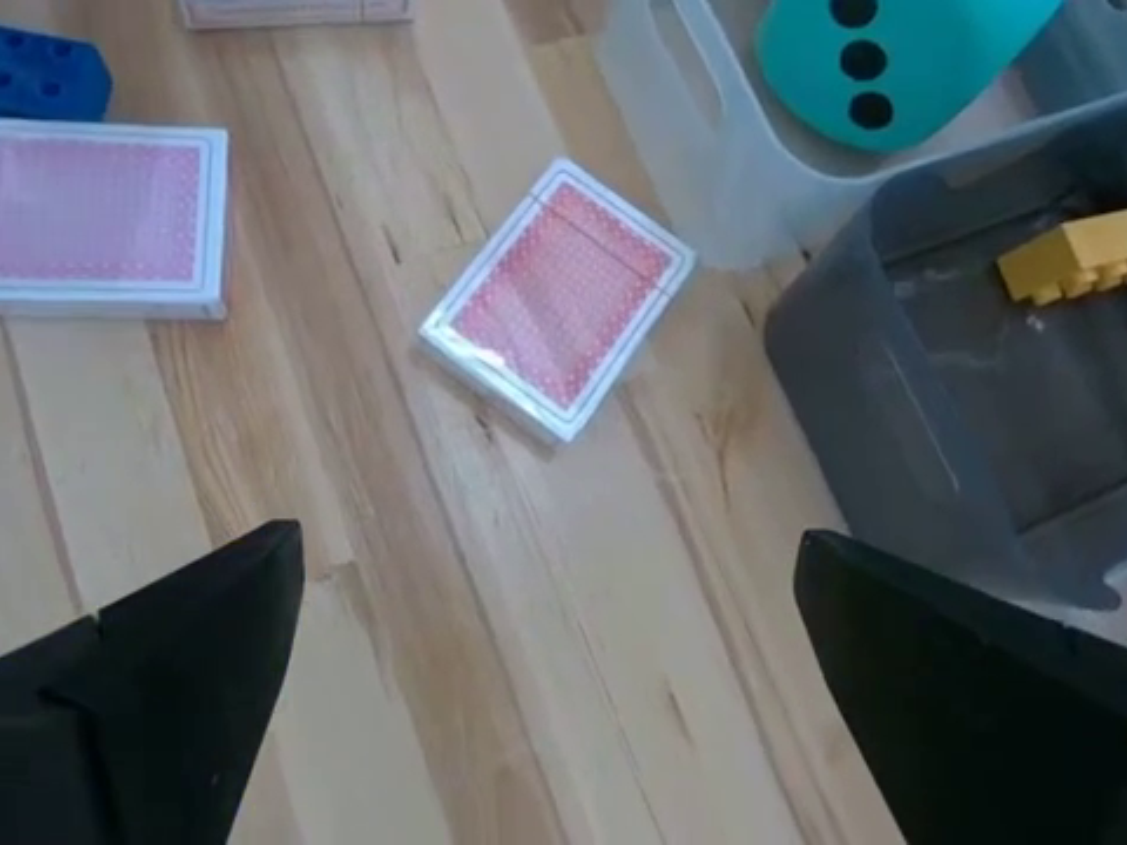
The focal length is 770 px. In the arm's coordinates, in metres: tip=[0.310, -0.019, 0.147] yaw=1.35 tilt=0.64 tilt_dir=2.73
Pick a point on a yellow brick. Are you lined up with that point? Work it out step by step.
Yellow brick: at (1107, 247)
Going straight down, the gripper lands at: (447, 602)
Error right in the image ≈ 0.249 m
Error up in the image ≈ 0.132 m
Image right, in the arm's axes = (cos(yaw), sin(yaw)) = (cos(1.35), sin(1.35)) = (0.219, 0.976)
Image up, in the arm's axes = (-sin(yaw), cos(yaw)) = (-0.976, 0.219)
Move = error right * image right + error up * image up = 0.249 * (0.219, 0.976) + 0.132 * (-0.976, 0.219) = (-0.074, 0.272) m
New position = tip + move = (0.310, -0.019) + (-0.074, 0.272) = (0.236, 0.253) m
Distance to move = sqrt((-0.074)^2 + 0.272^2) = 0.282 m
Lined up (within 0.02 m)? 0.282 >= 0.02, so no
